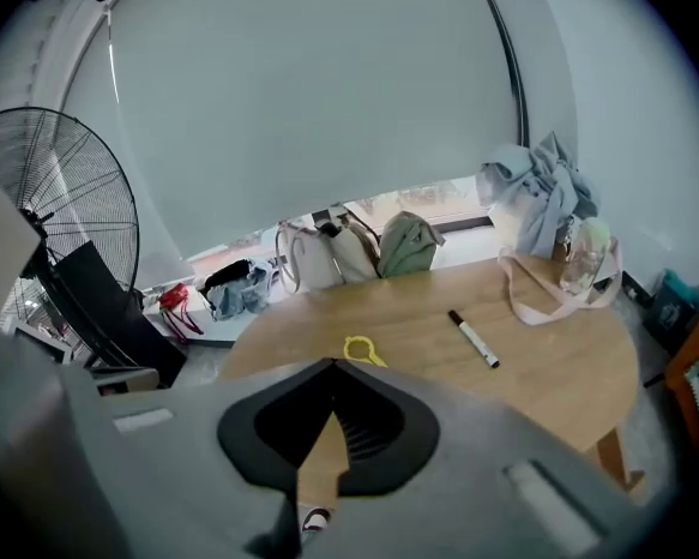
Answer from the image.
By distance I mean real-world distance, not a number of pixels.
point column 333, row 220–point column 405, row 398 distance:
53.0 cm.
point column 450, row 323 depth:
35.5 cm.
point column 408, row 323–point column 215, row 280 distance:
77.7 cm.
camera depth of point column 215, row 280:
67.5 cm.
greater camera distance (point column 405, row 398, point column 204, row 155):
Point column 204, row 155.
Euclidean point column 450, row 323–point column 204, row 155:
100.1 cm.
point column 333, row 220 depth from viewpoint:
53.8 cm.
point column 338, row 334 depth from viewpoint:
40.9 cm.
